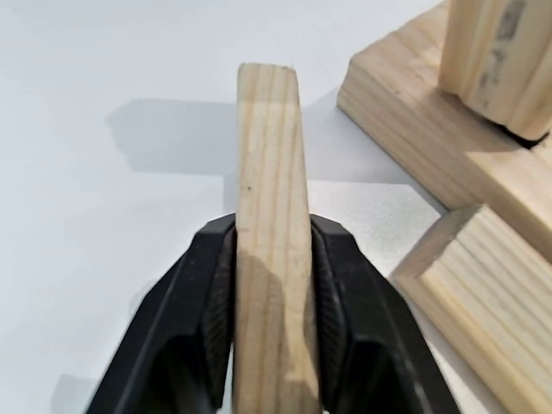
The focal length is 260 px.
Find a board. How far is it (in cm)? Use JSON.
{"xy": [274, 366], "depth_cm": 6.4}
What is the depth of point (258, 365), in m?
0.064
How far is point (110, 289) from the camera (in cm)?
10.4
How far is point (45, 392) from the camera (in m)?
0.093
